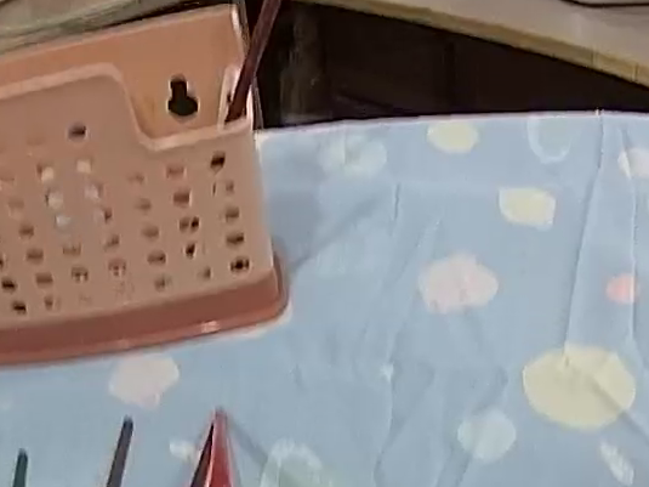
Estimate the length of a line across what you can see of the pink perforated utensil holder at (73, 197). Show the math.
True size ≈ 16.3 cm
Edge pixels: (39, 45), (106, 351)
Size in the image = √((106 − 39)² + (351 − 45)²) = 313 px
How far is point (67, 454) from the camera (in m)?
0.338
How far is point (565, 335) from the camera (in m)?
0.329
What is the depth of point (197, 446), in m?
0.328
